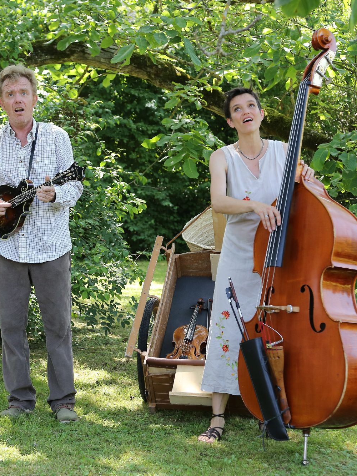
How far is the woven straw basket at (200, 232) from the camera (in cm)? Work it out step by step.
Opposite edges: (209, 207), (209, 250)
Real size ~ 29.3 cm
Size in pixels = 250 - 207 = 43 px
Focal length ~ 670 px
Distance = focal length * real size / size in pixels = 670 * 29.3 / 43 = 456.5 cm
